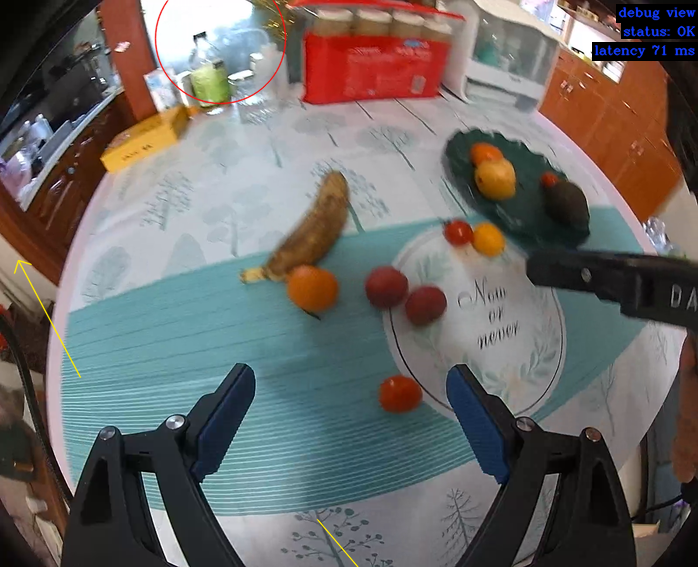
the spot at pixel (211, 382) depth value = 193 millimeters
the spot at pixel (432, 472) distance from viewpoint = 165 millimeters
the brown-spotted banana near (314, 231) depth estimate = 222 millimeters
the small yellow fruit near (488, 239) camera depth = 234 millimeters
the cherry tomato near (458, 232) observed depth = 242 millimeters
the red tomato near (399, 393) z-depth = 174 millimeters
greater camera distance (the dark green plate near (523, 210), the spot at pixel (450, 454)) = The dark green plate near (523, 210)
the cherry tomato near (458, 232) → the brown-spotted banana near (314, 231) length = 138 millimeters
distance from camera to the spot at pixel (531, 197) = 293 millimeters
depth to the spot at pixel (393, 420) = 185 millimeters
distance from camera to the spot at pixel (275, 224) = 266 millimeters
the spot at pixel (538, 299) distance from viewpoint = 232 millimeters
